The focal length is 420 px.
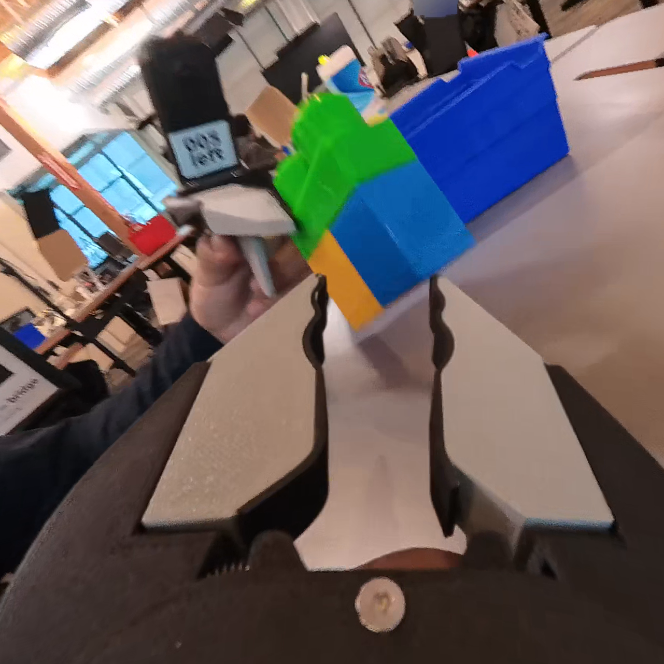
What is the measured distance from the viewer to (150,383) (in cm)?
38.1

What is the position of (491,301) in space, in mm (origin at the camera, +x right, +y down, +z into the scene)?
(114, -23, 280)

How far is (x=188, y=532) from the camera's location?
0.065 meters

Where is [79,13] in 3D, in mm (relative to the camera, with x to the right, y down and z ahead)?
(-2167, -2812, 3841)

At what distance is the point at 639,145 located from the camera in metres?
0.299

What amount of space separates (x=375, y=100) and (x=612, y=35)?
0.465m

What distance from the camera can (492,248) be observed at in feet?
1.086

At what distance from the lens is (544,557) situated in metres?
0.058

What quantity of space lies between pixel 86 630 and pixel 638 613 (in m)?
0.068

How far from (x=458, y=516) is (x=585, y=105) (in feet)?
1.704

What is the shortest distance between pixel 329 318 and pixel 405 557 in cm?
27.4

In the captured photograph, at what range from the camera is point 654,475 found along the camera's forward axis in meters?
0.065

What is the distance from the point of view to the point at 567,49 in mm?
626

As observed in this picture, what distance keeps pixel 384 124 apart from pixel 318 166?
29mm

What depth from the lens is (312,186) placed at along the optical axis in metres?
0.158

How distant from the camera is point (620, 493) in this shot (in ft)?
0.205

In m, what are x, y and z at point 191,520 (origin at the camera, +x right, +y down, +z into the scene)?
(-0.020, 0.028, 0.067)
